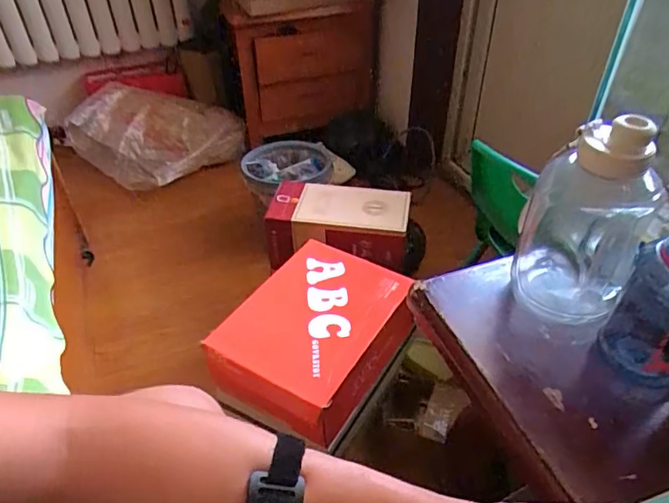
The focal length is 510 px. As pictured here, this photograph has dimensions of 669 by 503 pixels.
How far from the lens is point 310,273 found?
2.952 feet

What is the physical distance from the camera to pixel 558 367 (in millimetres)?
599

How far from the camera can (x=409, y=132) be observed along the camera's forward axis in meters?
1.762

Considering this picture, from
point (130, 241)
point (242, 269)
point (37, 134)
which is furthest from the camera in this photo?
point (130, 241)

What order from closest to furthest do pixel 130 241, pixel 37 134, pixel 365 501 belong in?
1. pixel 365 501
2. pixel 37 134
3. pixel 130 241

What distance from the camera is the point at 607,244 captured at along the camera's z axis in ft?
1.735

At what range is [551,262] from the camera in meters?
0.664

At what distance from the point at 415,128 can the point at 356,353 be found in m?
1.178

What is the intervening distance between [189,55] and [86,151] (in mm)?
487

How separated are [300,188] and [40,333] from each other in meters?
0.535

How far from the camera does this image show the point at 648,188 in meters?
0.503

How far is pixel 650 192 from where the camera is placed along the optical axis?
0.501 metres

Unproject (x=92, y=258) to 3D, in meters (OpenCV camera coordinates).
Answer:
(-0.678, 0.020, 1.434)

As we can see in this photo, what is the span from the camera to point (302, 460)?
333 millimetres

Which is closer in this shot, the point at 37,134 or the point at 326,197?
the point at 326,197

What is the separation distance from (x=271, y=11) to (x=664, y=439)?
1460 mm

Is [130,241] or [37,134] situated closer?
[37,134]

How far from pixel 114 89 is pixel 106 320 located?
79.4 centimetres

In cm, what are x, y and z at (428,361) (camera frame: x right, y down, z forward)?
(22.3, 26.2, 118.9)

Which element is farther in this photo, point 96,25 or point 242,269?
point 96,25

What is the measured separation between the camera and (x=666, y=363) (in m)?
0.502

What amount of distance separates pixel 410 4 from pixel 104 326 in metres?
1.212

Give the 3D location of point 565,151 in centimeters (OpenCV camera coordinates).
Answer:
(24.5, -10.6, 53.7)
